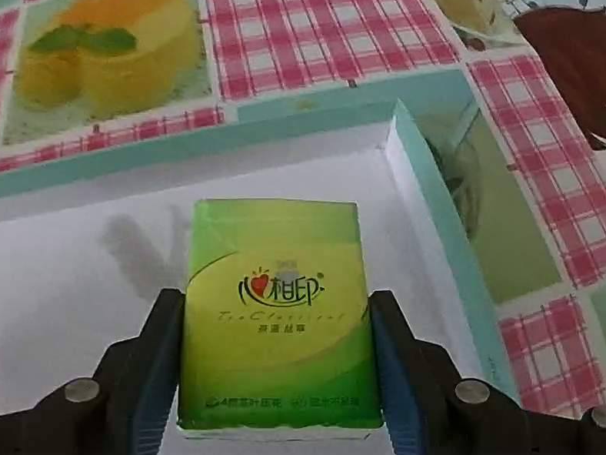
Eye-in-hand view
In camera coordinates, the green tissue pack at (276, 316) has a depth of 10.6 cm.
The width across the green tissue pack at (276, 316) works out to 4.4 cm.
